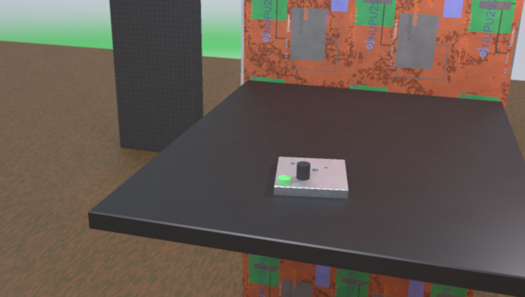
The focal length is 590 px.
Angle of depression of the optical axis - 21 deg
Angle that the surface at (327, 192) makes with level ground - 89 deg
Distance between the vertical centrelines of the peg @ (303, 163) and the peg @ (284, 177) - 3.5 centimetres
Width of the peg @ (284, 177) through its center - 2.0 centimetres
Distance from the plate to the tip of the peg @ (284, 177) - 0.7 centimetres
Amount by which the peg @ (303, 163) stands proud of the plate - 2.5 centimetres
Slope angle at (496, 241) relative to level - 0 deg
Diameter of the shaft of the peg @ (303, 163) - 2.2 centimetres
